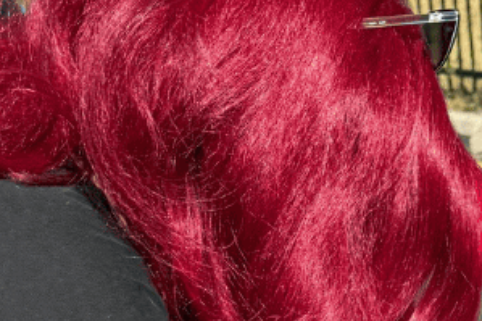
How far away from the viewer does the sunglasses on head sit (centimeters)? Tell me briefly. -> Close to 119.3 cm.
